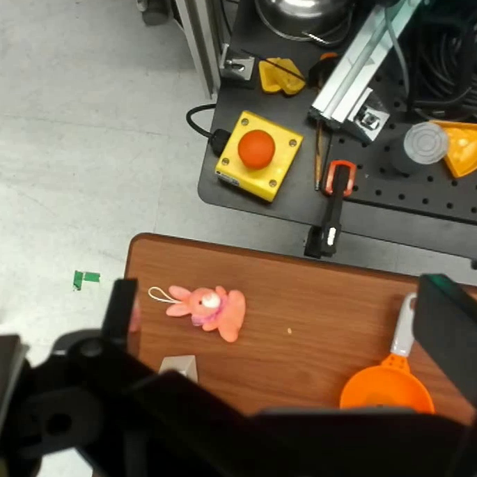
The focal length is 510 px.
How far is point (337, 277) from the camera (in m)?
0.550
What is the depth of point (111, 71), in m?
1.386
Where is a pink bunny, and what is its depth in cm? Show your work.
Pixel: (217, 306)
Edges: (179, 302), (243, 318)
Span in pixels = √((243 − 179)² + (318 − 302)²) = 66 px
Actual span ≈ 7.4 cm
Distance from the camera = focal length × actual span ÷ span in pixels = 510 × 7.4 ÷ 66 = 57.2 cm
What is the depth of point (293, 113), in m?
0.602
